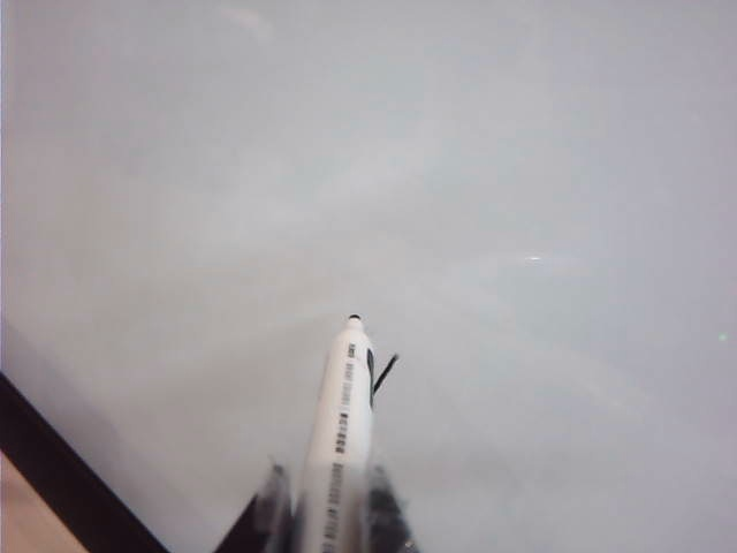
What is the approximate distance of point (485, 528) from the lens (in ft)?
1.126

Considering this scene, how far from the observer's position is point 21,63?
0.525m

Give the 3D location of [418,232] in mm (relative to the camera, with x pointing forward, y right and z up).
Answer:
(402, 33, 33)

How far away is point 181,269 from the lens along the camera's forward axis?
0.464 meters

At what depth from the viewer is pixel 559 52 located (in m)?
0.402

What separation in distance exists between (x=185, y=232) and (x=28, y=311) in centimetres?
17.8

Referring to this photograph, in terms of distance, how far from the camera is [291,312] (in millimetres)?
425

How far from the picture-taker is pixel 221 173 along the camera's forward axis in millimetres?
449

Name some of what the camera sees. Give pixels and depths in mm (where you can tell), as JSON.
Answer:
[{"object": "stroke", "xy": [385, 373]}, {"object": "pen", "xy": [342, 427], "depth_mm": 116}]

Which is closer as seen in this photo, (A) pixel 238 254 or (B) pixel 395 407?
(B) pixel 395 407

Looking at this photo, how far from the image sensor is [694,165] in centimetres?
37.3

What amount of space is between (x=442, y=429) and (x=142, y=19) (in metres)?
0.445

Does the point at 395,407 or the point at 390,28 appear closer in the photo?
the point at 395,407

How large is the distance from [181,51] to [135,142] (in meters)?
0.092

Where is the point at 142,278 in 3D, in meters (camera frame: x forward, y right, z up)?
(0.472, -0.209, -0.003)

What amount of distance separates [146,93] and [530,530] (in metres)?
0.470

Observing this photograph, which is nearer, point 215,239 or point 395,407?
point 395,407

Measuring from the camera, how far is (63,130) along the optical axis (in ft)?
1.667
